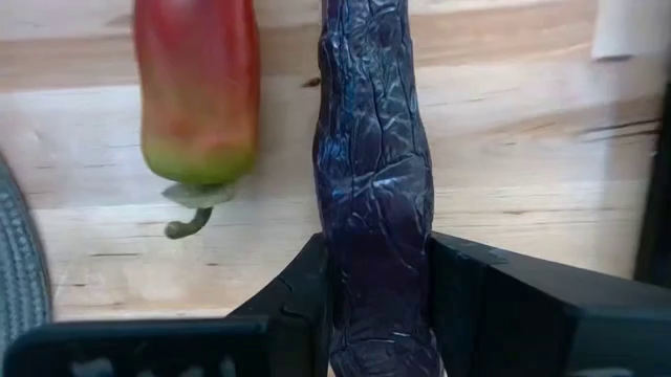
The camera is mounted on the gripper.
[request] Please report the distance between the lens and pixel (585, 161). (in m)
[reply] 0.128 m
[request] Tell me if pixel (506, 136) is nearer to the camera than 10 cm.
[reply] no
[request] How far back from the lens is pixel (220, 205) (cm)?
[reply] 13.4 cm
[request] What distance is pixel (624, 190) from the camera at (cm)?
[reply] 13.0 cm
